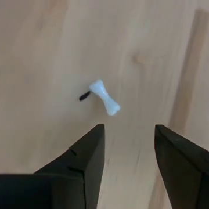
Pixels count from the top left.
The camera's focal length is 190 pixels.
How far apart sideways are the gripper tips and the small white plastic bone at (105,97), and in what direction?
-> left 18 millimetres
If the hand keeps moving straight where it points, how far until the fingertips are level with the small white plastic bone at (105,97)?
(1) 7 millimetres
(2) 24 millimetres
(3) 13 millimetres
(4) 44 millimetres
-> 2
